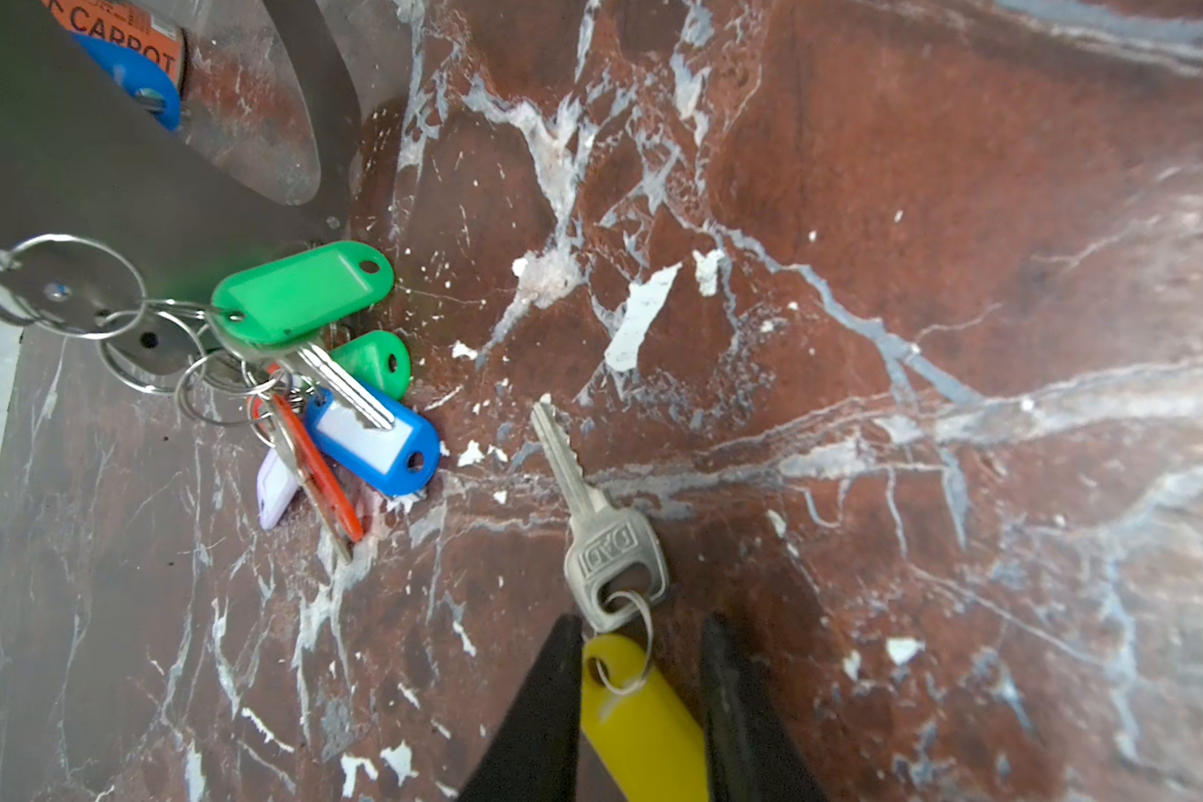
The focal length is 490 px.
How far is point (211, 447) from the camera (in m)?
0.213
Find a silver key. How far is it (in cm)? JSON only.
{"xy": [613, 534], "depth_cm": 10.6}
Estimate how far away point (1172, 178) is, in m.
0.074
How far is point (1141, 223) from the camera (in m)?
0.075
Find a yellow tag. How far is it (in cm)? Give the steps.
Location: (642, 731)
Endpoints: (597, 753), (679, 699)
Apparent size = sqrt((679 - 597)^2 + (753 - 699)^2) = 98 px
Actual size ≈ 1.8 cm
Depth = focal length * actual size / apparent size = 490 * 1.8 / 98 = 9.0 cm
